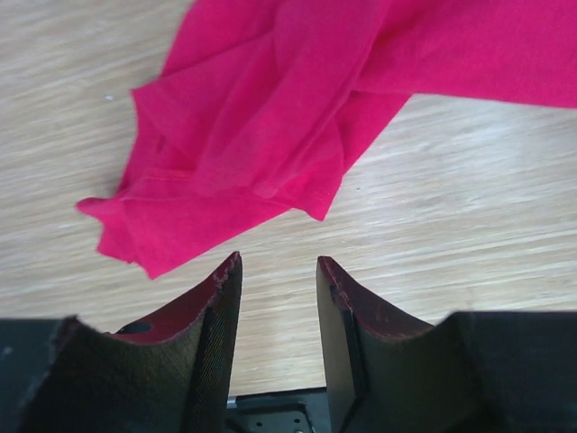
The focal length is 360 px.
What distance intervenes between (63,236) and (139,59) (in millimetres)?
162

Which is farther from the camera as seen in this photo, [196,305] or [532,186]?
[532,186]

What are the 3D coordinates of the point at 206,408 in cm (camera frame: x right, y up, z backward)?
(-1.9, -4.3, -7.9)

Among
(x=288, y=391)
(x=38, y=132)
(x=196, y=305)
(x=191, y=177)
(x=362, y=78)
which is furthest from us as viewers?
(x=288, y=391)

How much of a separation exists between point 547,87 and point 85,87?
11.21 inches

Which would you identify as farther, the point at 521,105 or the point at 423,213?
the point at 423,213

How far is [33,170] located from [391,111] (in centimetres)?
26.4

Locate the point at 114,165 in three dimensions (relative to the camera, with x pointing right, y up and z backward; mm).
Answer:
(-129, 39, -260)

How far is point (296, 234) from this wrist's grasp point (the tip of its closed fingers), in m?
0.12

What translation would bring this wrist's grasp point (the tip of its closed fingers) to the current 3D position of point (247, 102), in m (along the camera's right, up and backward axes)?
(-0.021, 0.085, -0.053)

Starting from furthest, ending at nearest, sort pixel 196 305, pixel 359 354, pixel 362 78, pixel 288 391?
pixel 288 391 > pixel 362 78 > pixel 196 305 > pixel 359 354

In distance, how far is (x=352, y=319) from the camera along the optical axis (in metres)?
0.08

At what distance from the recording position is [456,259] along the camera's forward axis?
0.27 meters

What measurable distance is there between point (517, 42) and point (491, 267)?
0.526ft

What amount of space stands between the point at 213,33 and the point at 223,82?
2.9cm

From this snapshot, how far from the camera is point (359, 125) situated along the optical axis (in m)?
0.22

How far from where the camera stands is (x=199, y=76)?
0.21m

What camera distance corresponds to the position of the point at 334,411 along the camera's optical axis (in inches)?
4.03

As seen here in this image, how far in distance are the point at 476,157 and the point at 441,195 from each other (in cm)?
3.3

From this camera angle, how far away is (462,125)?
8.93 inches

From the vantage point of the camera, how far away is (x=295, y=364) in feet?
1.10

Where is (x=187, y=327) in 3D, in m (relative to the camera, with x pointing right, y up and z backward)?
(-0.022, -0.023, -0.074)

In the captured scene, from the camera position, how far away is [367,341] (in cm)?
6.3

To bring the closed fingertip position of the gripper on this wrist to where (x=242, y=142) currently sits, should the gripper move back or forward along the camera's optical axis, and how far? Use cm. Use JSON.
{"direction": "forward", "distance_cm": 4.8}

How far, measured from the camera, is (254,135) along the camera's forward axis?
0.19 m

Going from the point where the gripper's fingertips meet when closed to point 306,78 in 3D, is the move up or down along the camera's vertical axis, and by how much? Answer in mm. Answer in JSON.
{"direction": "up", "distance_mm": 87}

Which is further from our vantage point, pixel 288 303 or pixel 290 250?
pixel 288 303
